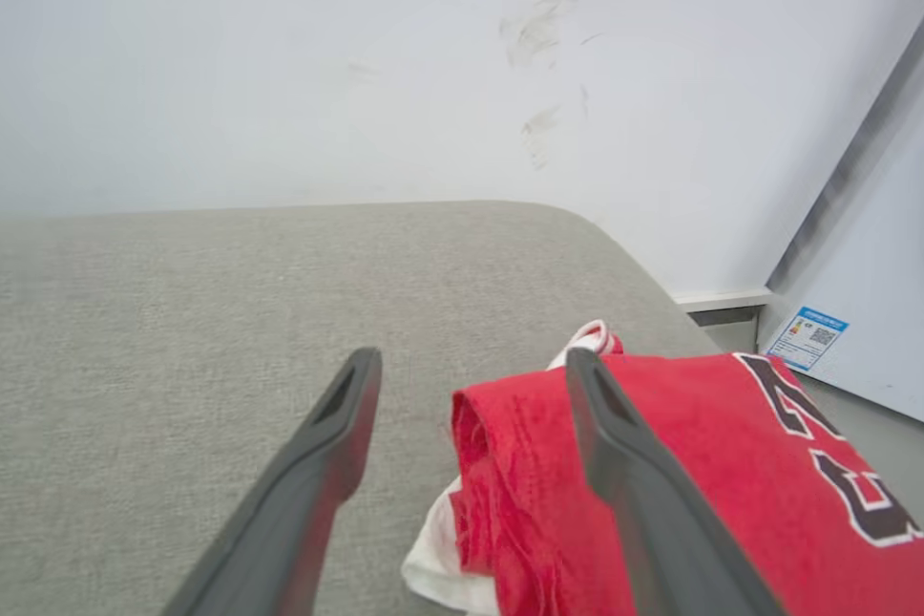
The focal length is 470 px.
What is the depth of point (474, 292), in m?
0.293
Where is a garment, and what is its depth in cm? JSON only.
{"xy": [719, 456], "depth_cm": 16.5}
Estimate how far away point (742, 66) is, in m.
0.569
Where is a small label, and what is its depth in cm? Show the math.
Location: (807, 336)
Endpoints: (788, 322), (824, 353)
Span in the image = sqrt((824 - 788)^2 + (353 - 322)^2) = 48 px
Physical span ≈ 7.9 cm
Depth = focal length * physical span / span in the image = 470 * 7.9 / 48 = 77.4 cm
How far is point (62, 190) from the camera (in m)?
0.462
